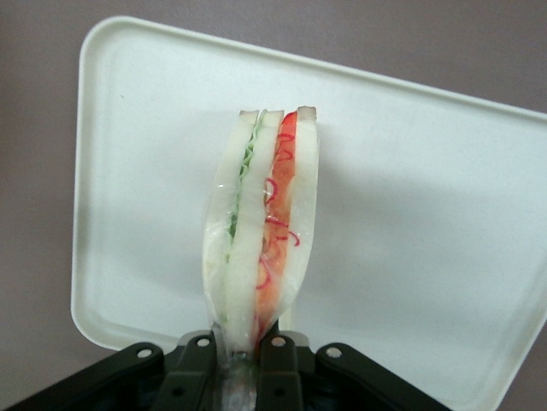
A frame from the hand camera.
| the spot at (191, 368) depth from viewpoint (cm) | 10.1 |
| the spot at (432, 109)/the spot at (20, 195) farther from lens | spot at (20, 195) |
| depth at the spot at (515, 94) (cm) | 22.3 |
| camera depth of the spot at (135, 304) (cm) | 29.1 |
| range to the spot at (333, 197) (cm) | 25.1 |
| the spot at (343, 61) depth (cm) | 22.4 |
